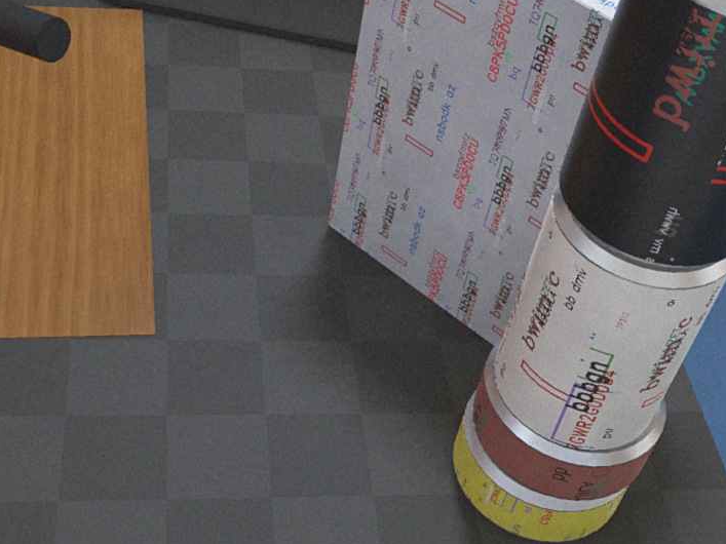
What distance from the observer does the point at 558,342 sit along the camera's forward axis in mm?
452

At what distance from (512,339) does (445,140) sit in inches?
5.25

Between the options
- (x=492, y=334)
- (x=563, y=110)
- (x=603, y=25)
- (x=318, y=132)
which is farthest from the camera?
(x=318, y=132)

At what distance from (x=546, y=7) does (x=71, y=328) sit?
28.9cm

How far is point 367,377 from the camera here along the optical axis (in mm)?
594

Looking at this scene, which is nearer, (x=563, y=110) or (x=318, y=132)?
(x=563, y=110)

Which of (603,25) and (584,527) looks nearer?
(603,25)

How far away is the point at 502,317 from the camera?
60.6 centimetres

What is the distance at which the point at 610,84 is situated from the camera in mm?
387

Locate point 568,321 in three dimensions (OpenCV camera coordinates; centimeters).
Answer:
(8.0, 1.9, 44.2)

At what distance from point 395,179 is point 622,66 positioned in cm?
24.4

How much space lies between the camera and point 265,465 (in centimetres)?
54.6

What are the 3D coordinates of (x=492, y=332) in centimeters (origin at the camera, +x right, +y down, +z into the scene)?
(7.1, 3.3, 61.8)

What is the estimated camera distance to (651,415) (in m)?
0.487

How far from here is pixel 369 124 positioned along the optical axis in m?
0.605

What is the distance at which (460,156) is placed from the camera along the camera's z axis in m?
0.571

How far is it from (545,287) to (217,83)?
0.375m

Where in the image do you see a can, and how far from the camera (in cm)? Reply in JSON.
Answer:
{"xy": [597, 336], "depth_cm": 43.8}
